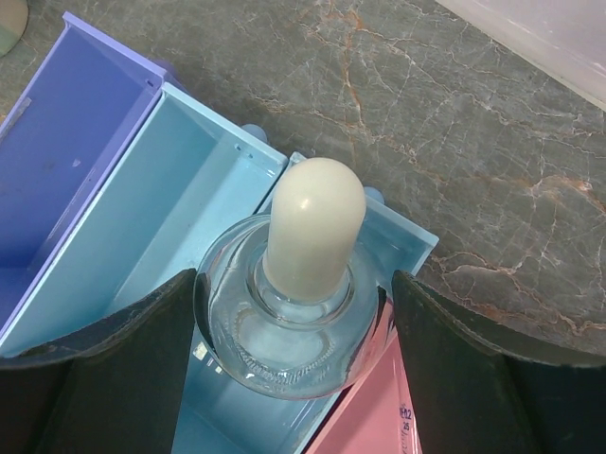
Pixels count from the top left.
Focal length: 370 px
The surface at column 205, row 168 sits 25.0 centimetres from the camera.
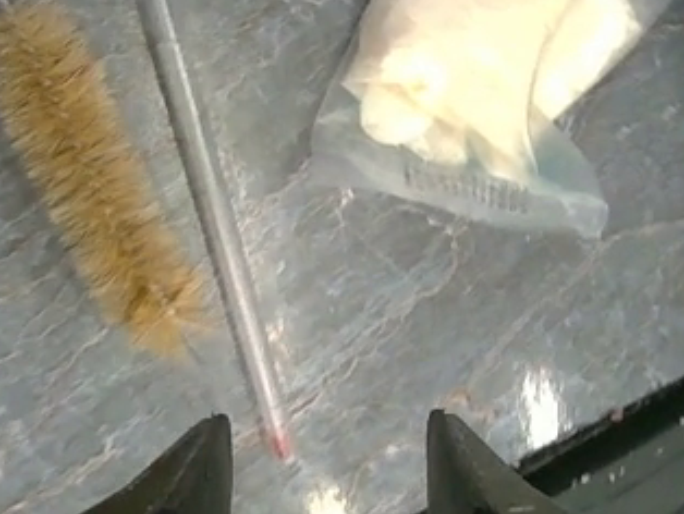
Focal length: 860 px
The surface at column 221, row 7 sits 23.0 centimetres from the camera.
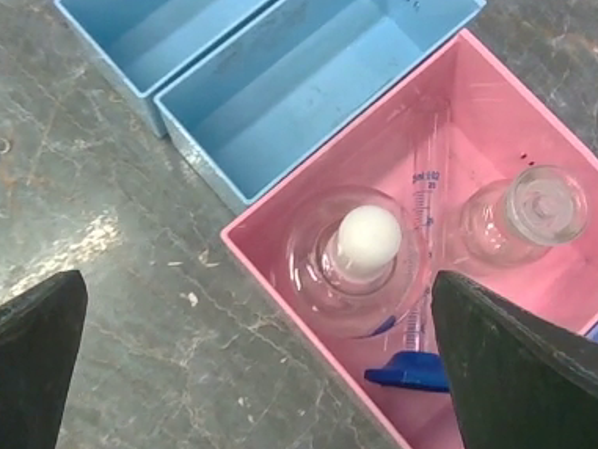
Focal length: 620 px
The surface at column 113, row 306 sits 35.3 centimetres from the camera.
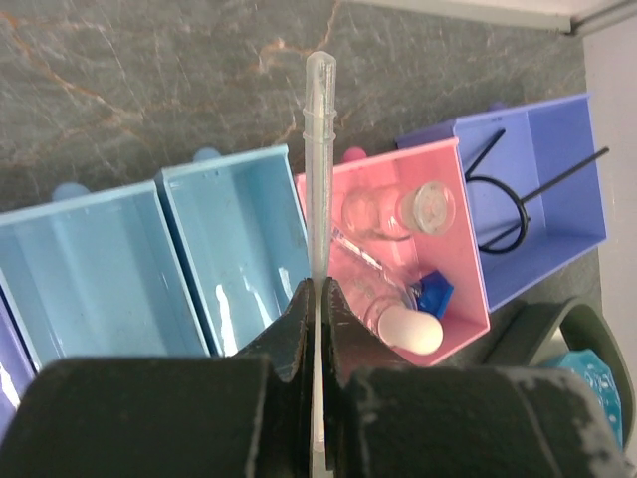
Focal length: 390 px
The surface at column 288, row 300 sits 29.9 centimetres from the camera.
